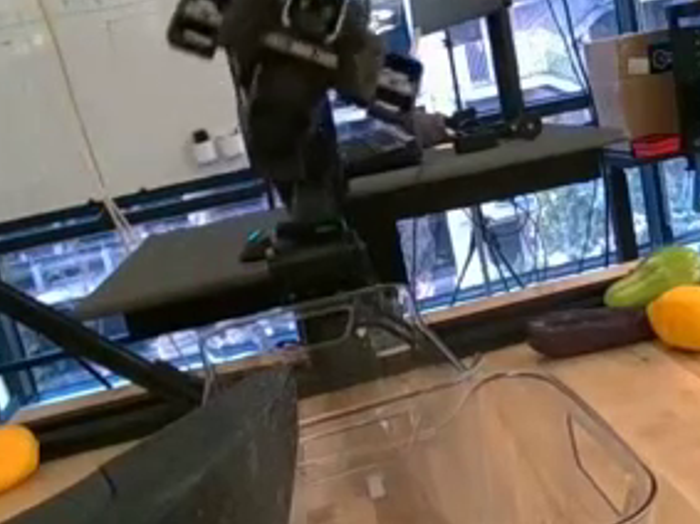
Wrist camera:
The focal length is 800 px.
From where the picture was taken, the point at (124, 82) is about 122 inches away.
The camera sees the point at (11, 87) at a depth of 122 inches.
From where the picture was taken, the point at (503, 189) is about 43 inches away.
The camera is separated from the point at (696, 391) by 23 inches.
